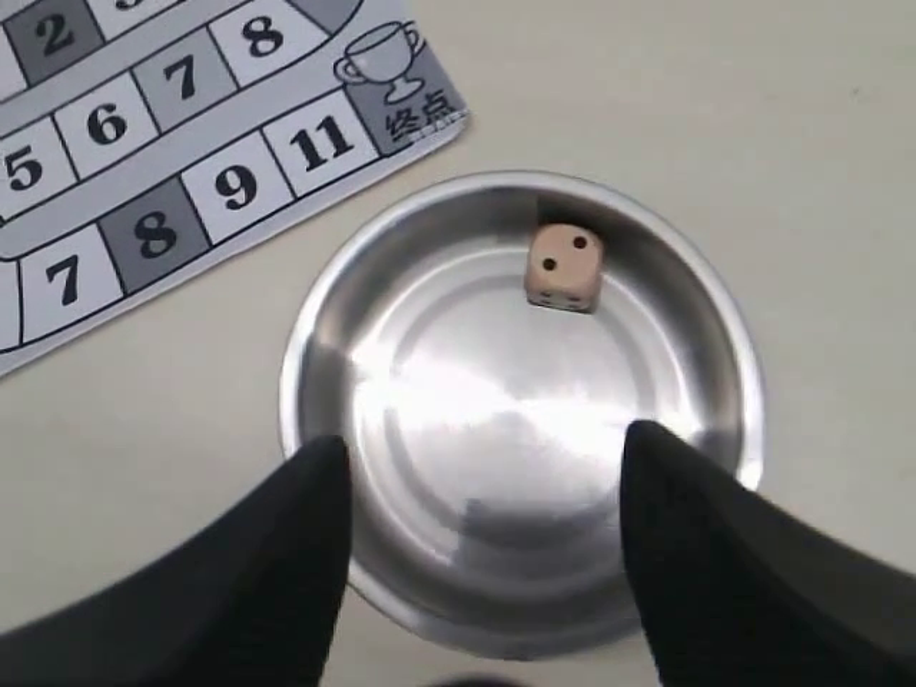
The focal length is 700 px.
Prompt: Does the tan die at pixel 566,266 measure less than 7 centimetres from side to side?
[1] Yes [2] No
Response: [1] Yes

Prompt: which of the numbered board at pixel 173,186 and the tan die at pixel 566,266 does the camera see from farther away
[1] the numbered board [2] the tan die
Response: [1] the numbered board

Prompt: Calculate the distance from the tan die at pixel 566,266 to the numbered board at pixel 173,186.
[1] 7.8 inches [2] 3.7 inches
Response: [1] 7.8 inches

